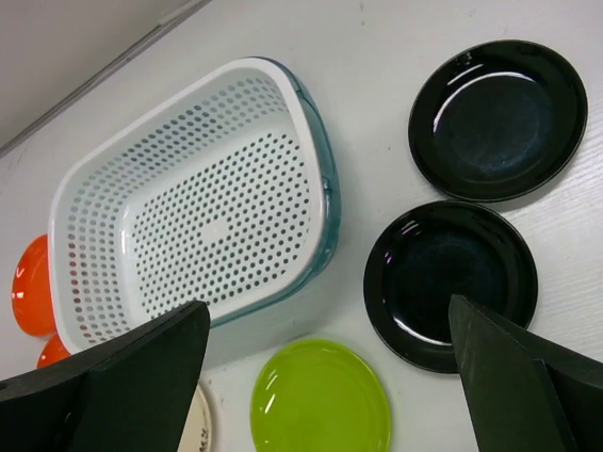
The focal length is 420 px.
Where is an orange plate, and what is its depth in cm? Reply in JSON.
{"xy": [32, 301], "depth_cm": 62.3}
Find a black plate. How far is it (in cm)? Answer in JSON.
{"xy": [498, 119], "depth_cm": 37.7}
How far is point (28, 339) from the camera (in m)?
0.62
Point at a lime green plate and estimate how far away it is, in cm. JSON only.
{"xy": [321, 409], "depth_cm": 40.5}
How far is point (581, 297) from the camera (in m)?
0.34
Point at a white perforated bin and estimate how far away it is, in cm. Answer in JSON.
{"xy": [207, 203], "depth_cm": 51.0}
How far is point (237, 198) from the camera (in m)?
0.49
